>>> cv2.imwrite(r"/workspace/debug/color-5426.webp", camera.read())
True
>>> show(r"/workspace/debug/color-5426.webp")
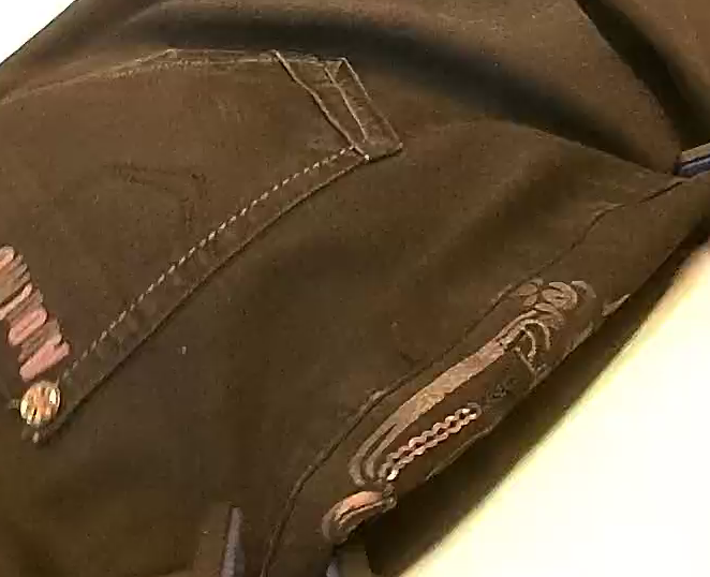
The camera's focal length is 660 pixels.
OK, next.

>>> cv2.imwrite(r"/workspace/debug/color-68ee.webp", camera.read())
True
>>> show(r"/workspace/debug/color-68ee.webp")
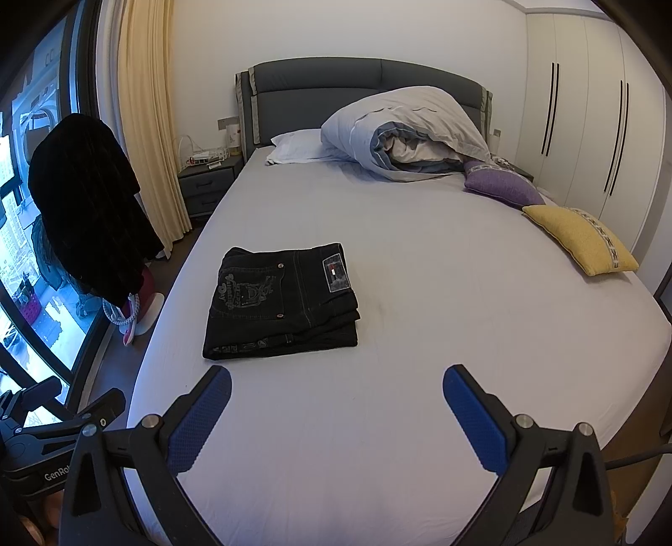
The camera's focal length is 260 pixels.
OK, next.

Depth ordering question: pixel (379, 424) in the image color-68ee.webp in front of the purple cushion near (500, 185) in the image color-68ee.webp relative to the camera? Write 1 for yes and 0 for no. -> 1
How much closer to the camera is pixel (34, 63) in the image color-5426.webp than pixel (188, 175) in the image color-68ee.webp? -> 131.8cm
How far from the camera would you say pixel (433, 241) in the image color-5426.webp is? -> 14.8cm
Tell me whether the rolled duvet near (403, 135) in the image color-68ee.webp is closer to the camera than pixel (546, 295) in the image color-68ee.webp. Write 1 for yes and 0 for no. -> 0
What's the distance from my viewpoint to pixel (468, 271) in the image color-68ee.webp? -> 52.5cm
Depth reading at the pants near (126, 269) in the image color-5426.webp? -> 13.2cm
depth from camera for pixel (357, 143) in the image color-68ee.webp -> 93.0cm
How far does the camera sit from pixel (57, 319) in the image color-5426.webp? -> 12.6cm
